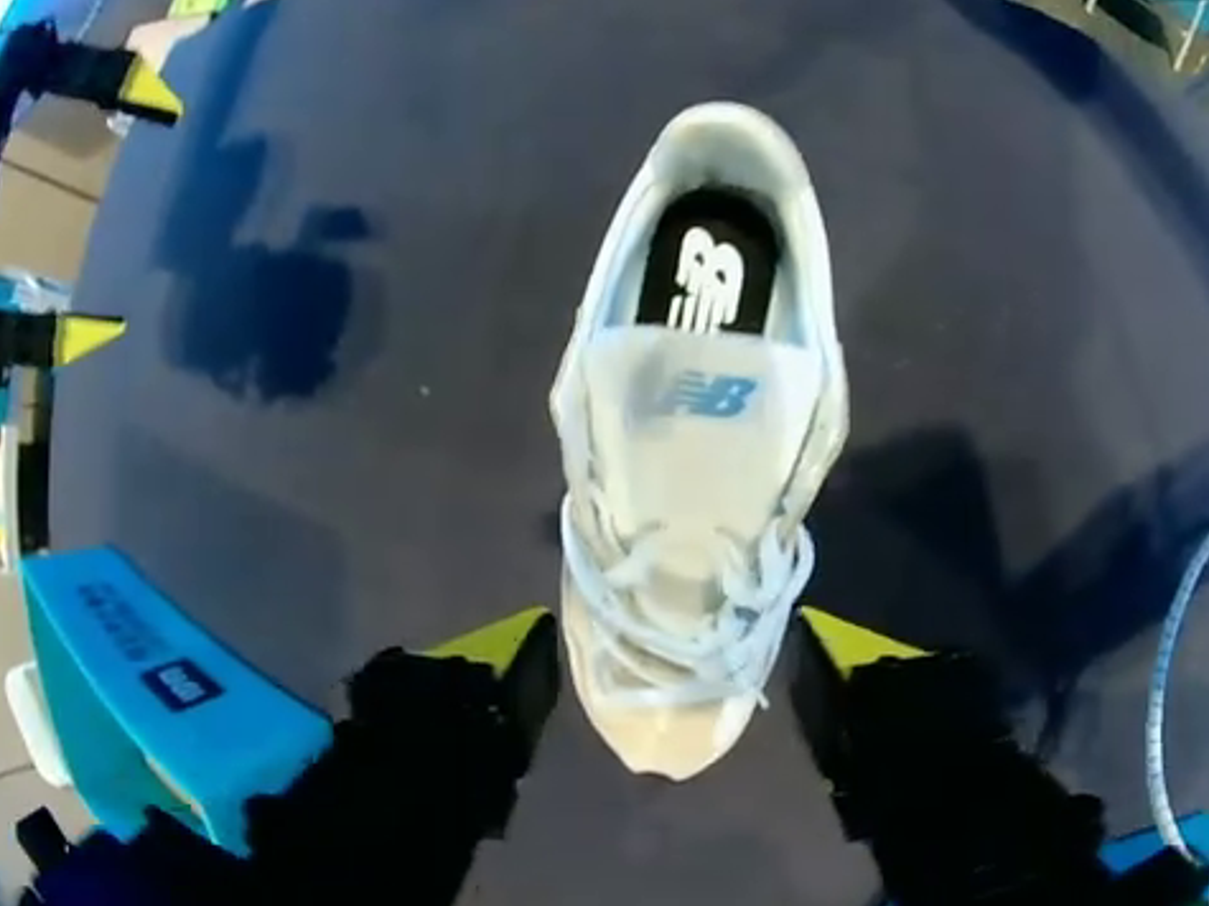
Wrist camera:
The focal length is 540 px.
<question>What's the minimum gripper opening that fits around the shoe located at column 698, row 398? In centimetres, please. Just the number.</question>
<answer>9.3</answer>
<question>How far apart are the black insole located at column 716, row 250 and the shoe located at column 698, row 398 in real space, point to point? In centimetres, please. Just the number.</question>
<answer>6.2</answer>
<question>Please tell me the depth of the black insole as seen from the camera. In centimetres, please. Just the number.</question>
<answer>19.6</answer>
